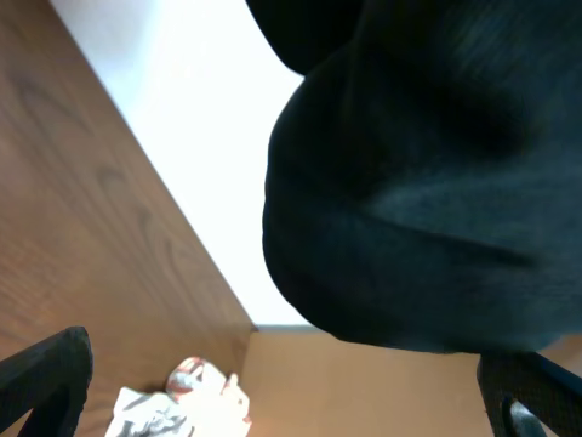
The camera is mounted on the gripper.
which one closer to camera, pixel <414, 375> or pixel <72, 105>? It looks like pixel <72, 105> is nearer.
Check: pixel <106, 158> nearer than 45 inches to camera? yes
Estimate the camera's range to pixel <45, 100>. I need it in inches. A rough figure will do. It's 16 inches away.
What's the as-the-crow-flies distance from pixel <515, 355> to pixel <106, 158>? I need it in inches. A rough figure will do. Estimated: 20 inches.
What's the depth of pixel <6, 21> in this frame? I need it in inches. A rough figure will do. Pixel <6, 21> sits about 15 inches away.
